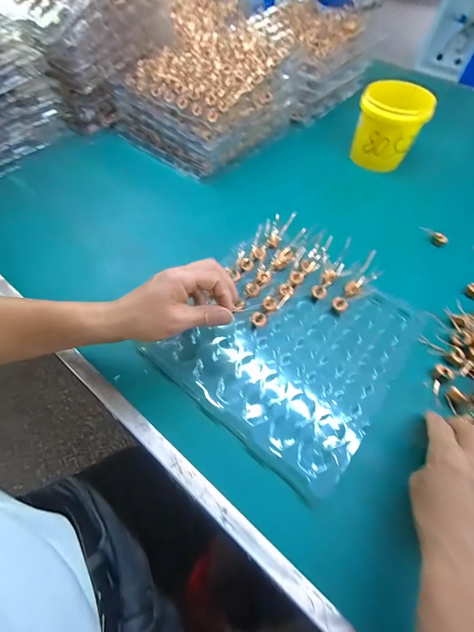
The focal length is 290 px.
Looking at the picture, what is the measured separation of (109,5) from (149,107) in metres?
0.191

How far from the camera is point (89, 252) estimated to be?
2.196 feet

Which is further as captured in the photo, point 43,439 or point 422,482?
point 43,439

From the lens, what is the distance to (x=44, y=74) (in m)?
0.560

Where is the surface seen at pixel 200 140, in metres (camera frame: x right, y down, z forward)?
(-0.065, -0.318, 0.533)

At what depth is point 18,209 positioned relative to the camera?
0.594 m

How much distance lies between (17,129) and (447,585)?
0.873 metres

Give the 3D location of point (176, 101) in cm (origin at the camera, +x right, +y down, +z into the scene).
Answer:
(-11.0, -39.4, 54.0)

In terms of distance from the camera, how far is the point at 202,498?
0.961 ft

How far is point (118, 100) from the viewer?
61.8 centimetres

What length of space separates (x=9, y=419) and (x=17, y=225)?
72.7cm

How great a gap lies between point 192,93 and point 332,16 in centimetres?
46.8

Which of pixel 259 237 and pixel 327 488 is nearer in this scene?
pixel 327 488

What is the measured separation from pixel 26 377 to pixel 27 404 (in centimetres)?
10.3

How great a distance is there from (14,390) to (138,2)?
3.816 ft

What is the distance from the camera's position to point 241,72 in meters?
0.554

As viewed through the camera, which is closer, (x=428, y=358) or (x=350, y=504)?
(x=350, y=504)

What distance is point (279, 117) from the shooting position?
0.605 m

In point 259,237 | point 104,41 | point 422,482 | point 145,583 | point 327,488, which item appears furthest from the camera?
point 104,41

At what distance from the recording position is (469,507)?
228 mm

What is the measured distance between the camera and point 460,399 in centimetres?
34.6

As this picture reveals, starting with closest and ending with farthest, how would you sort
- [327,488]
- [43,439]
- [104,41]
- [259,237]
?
1. [327,488]
2. [259,237]
3. [104,41]
4. [43,439]

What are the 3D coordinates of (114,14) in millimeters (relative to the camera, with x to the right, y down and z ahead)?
(-238, -586, 572)
